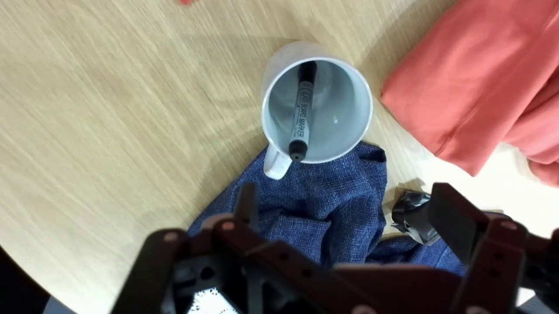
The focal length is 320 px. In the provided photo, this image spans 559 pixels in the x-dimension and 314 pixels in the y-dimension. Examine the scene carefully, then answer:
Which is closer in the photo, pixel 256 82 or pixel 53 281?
pixel 256 82

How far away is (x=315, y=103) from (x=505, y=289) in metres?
0.302

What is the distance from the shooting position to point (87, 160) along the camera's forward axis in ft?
1.276

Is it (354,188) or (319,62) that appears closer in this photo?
(319,62)

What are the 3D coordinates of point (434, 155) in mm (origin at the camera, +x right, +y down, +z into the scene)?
(180, -3, 378)

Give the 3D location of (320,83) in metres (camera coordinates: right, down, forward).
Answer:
(0.043, -0.082, 0.357)

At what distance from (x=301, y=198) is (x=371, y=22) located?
224mm

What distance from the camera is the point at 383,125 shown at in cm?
39.0

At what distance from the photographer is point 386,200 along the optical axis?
17.08 inches

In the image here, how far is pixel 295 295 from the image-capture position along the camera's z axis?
7.9 centimetres

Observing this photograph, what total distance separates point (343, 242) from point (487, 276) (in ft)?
1.101

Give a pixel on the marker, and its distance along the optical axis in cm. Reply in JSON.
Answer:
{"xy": [302, 111], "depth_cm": 28.2}

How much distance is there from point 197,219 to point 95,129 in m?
0.164

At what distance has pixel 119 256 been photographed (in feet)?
1.505

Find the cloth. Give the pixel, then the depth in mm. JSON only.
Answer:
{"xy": [349, 209], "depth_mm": 411}

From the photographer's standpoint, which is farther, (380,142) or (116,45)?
(380,142)

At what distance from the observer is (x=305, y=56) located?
0.236 metres

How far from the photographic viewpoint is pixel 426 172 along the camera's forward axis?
1.385ft

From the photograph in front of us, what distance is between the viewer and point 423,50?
32.0cm
